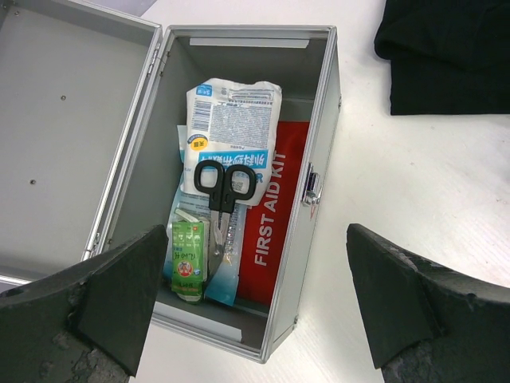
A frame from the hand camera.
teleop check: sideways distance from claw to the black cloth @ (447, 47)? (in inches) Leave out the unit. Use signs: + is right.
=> 7.3
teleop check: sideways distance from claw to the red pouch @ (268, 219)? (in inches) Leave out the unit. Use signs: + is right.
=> 0.4
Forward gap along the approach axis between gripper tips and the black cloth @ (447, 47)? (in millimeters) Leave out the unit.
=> 215
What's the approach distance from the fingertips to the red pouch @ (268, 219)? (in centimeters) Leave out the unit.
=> 9.3
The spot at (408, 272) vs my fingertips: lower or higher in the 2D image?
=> lower
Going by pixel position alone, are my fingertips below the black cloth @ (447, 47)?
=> yes
